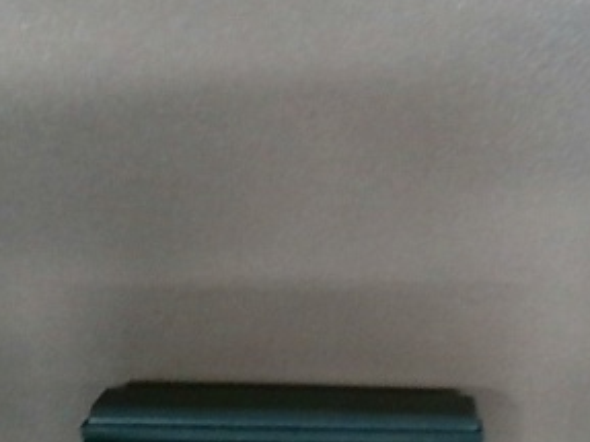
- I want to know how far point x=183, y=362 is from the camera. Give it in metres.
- 0.153m
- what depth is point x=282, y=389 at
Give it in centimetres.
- 14.7cm
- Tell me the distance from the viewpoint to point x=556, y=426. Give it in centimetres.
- 14.7cm
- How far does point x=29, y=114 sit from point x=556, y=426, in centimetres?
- 11.3cm
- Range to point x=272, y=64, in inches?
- 5.5in
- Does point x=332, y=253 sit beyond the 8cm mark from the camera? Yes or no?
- Yes
